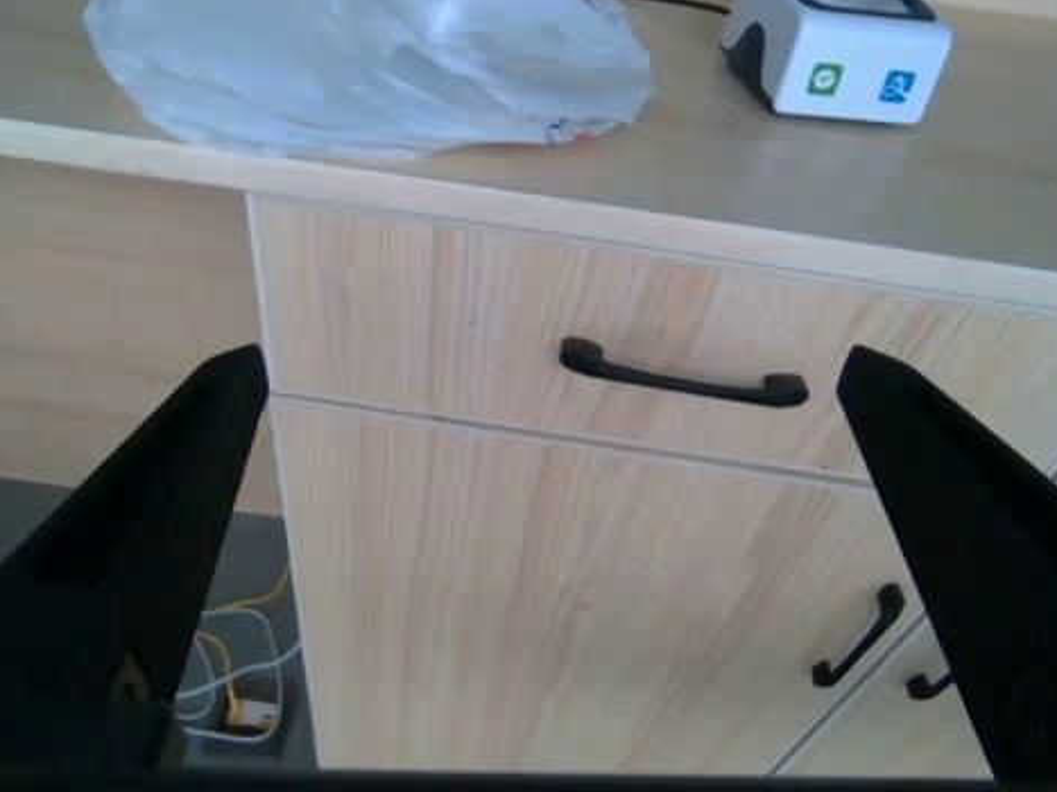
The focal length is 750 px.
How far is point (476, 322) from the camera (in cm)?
39.6
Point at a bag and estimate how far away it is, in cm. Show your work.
Position in the image: (367, 69)
Edge pixels: (107, 67), (650, 67)
Apparent span = 650 - 107 = 543 px
True span ≈ 26.1 cm
Depth = focal length · true span / apparent span = 750 · 26.1 / 543 = 36.0 cm
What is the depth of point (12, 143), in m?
0.351
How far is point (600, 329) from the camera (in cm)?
38.9
